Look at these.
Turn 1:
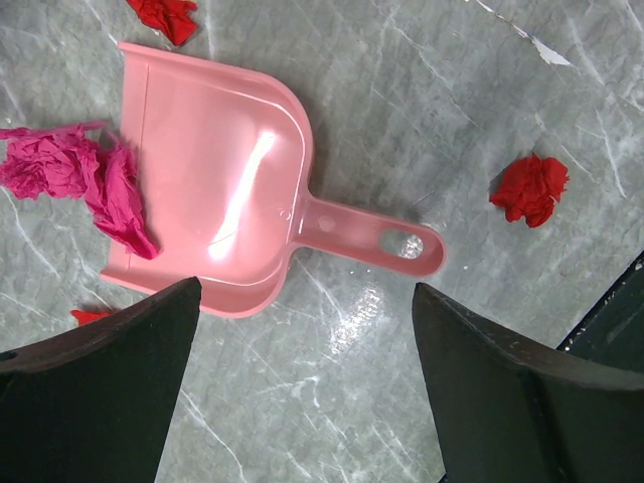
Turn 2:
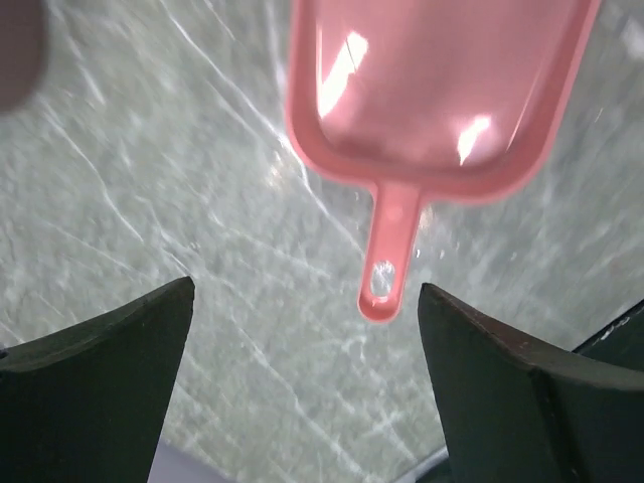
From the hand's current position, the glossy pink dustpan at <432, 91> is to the right.
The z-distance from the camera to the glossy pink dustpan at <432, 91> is 22.1 centimetres.
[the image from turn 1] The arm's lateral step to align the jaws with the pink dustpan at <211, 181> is 6.3 centimetres left.
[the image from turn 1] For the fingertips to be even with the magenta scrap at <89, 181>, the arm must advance 8.9 centimetres.
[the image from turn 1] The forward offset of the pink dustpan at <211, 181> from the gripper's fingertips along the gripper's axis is 10.3 centimetres.
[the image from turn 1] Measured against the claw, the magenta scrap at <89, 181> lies left.
